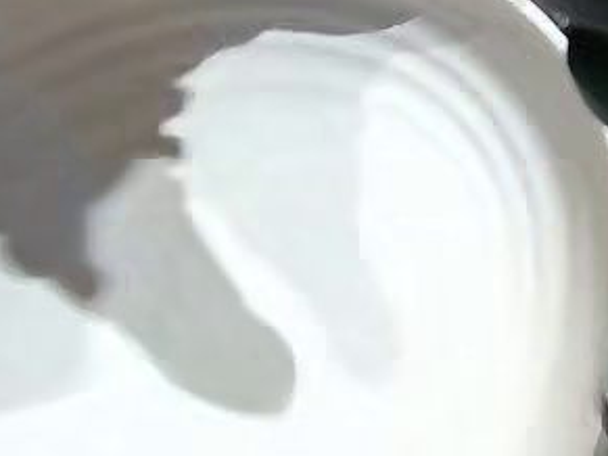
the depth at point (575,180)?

0.147 meters

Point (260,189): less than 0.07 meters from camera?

Nope

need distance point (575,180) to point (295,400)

0.091 meters

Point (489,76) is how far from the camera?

0.140 meters

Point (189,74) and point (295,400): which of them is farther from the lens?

Point (295,400)

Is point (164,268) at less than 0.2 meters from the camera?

Yep

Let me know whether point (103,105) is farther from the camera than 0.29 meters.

Nope

